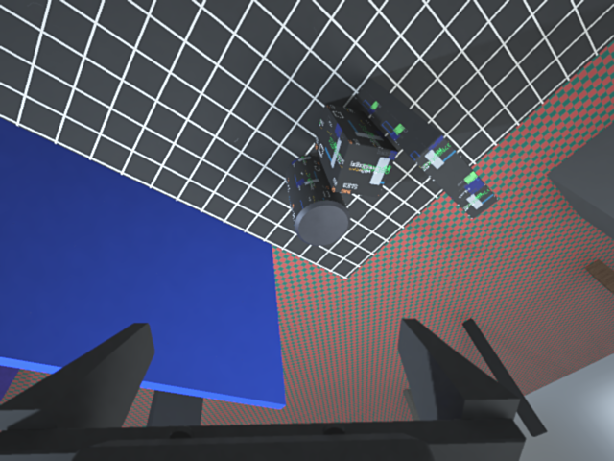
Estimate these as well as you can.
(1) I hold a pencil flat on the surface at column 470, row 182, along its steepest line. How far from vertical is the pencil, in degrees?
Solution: around 90 degrees
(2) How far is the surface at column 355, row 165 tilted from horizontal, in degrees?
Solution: around 0 degrees
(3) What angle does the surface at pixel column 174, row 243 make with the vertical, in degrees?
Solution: around 0 degrees
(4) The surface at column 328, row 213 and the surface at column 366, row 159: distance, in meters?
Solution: around 0.072 metres
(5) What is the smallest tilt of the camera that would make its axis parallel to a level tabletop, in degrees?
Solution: around 50 degrees
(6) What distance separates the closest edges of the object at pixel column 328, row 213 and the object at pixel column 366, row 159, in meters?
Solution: around 0.013 metres
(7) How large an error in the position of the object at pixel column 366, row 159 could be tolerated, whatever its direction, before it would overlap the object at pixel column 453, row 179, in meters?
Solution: around 0.005 metres
